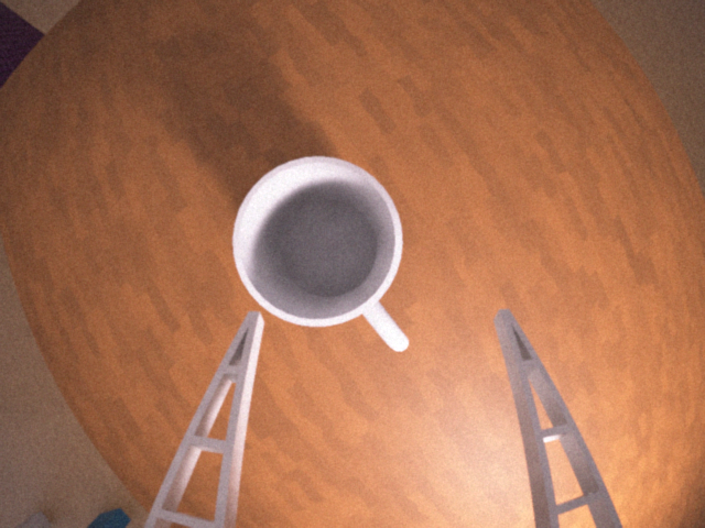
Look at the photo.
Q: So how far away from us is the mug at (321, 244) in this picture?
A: Around 22.7 centimeters
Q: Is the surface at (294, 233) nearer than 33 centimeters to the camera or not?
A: Yes
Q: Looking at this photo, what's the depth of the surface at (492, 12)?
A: Around 23.1 centimeters
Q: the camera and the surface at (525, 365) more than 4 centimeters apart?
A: Yes
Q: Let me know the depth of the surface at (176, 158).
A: Around 22.9 centimeters
